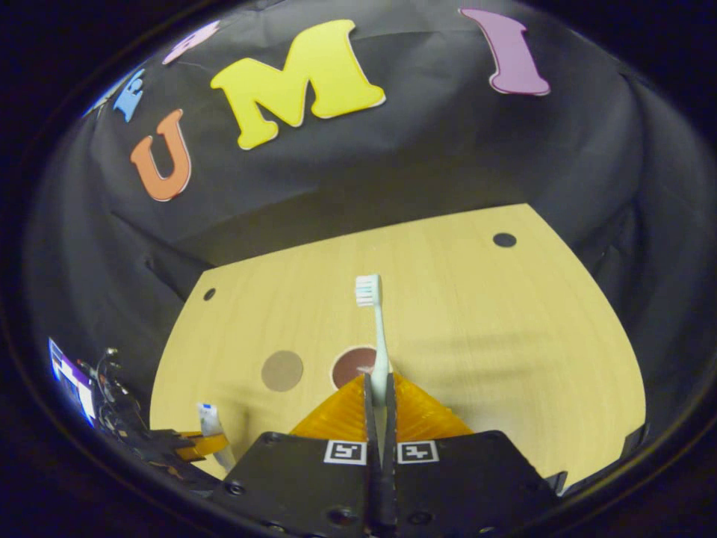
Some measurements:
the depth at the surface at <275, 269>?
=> Depth: 69.2 cm.
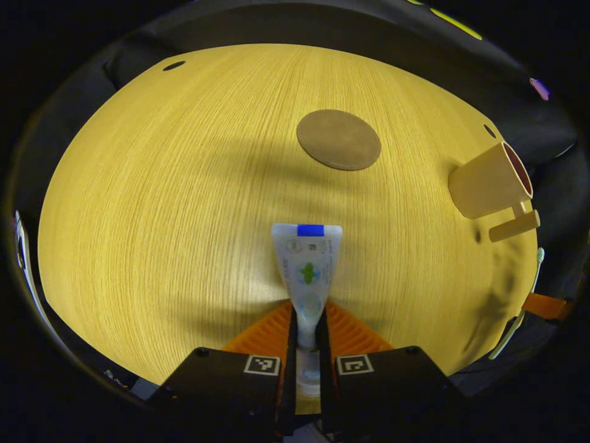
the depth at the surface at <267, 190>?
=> Depth: 17.1 cm.
